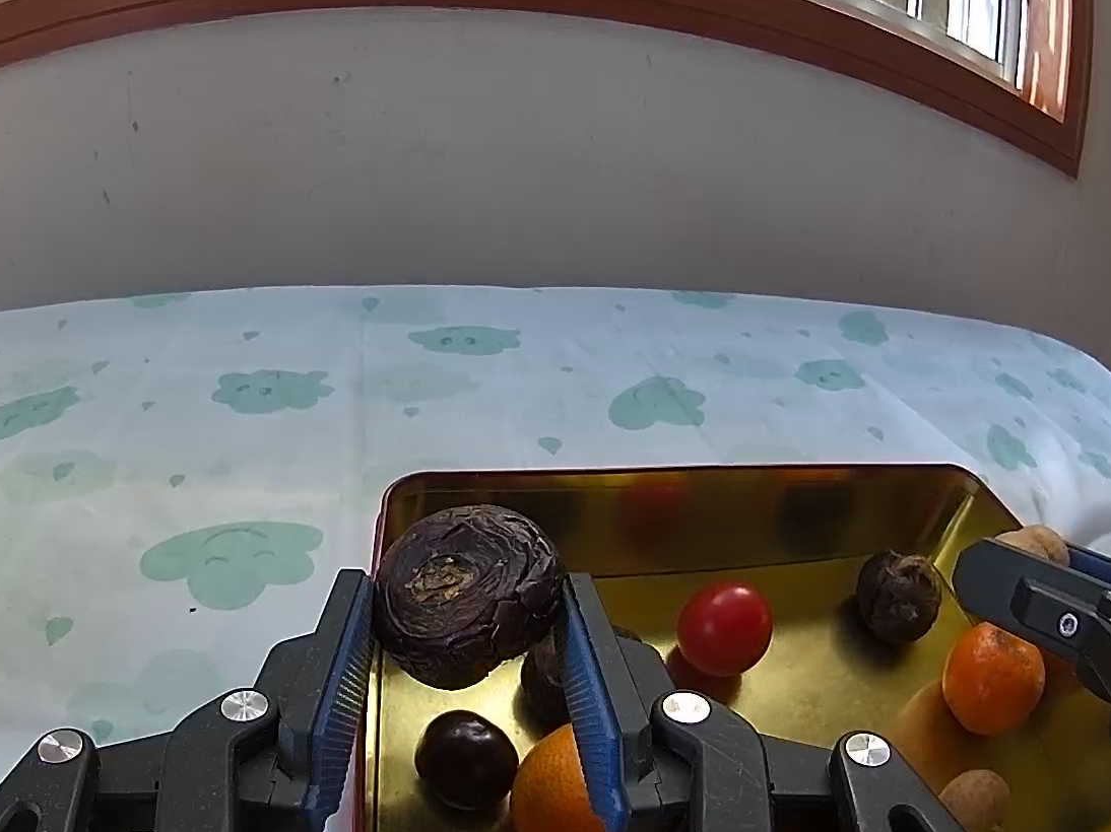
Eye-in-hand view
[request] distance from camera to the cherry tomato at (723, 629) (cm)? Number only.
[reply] 16.7
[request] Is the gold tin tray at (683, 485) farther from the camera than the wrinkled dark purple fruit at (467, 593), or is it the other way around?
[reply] gold tin tray
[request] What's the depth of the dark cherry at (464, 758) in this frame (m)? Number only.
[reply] 0.134
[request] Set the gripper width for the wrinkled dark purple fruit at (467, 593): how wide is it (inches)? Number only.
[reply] 1.5
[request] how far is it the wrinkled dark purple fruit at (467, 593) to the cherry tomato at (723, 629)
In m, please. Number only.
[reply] 0.101
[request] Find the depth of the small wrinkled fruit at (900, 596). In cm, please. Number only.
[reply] 17.8
